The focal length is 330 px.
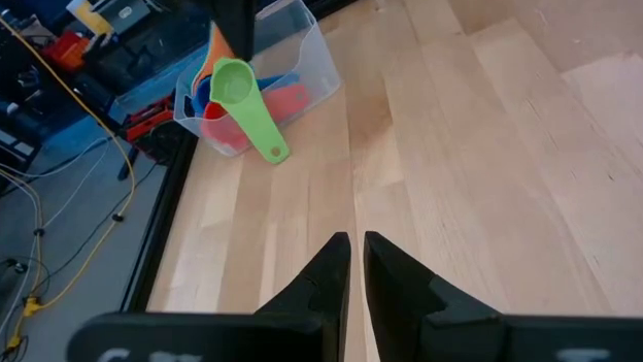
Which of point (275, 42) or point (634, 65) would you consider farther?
point (275, 42)

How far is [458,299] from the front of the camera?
63 mm

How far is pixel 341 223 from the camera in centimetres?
29.0

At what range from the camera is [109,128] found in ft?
7.742

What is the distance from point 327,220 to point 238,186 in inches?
5.53

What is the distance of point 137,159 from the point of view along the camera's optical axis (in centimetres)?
283.9

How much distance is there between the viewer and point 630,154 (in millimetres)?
212

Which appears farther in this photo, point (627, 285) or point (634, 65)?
point (634, 65)

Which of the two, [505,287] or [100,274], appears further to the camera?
[100,274]

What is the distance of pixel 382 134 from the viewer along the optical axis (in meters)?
0.328

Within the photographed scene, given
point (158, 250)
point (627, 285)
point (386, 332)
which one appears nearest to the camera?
point (386, 332)

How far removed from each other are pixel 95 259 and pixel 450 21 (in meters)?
2.599

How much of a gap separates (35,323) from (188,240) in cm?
257.2

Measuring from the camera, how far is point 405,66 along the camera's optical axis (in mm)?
371

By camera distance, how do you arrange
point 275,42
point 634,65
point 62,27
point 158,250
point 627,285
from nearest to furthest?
1. point 627,285
2. point 634,65
3. point 158,250
4. point 275,42
5. point 62,27

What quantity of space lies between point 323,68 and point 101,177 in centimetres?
332.4

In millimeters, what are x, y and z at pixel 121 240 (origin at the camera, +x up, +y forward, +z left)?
(-398, 2208, 1334)

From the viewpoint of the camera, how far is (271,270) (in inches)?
11.70

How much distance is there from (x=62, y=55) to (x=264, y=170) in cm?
219.1

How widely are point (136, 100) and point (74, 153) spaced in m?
0.921

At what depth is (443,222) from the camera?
246mm

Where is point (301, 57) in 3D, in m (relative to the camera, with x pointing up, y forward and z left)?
(0.135, 0.367, 0.022)

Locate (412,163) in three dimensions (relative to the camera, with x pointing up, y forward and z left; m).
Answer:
(0.015, 0.290, -0.079)
